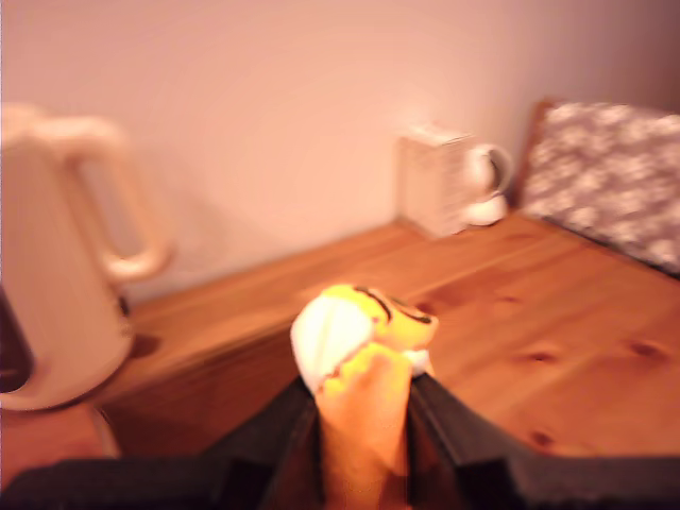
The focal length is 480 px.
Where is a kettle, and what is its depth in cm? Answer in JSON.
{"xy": [67, 332], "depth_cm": 43.5}
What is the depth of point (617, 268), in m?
0.649
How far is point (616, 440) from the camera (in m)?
0.414
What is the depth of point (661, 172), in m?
0.631
